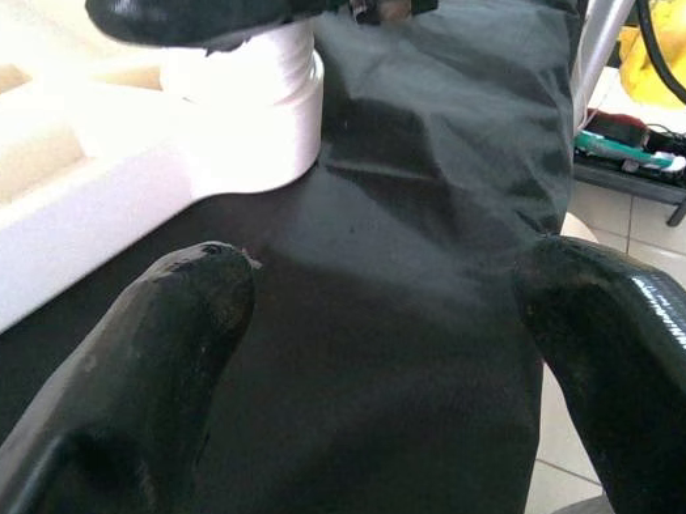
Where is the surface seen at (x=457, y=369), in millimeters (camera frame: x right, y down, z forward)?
(32, 32, 150)

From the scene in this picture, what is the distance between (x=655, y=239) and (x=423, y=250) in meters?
0.962

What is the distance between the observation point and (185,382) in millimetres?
68

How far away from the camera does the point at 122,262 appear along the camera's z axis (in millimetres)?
166

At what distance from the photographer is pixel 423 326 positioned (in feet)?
0.518

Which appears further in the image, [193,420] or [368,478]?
[368,478]

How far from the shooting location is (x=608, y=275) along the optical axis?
0.073m

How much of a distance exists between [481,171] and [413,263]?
0.053 m

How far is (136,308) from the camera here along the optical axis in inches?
2.77

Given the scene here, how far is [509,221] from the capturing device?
0.186 meters

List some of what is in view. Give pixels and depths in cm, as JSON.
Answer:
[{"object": "corner socket", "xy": [246, 105], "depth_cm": 16.7}]

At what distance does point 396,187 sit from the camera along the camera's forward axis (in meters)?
0.194

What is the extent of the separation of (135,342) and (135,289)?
1.2cm

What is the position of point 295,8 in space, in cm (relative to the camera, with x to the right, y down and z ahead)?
(-1.2, -6.1, 12.7)

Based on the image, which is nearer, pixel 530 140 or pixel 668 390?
pixel 668 390

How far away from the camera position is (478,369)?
0.492 feet

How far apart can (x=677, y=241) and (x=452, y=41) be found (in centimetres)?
90.1

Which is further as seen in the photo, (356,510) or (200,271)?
(356,510)
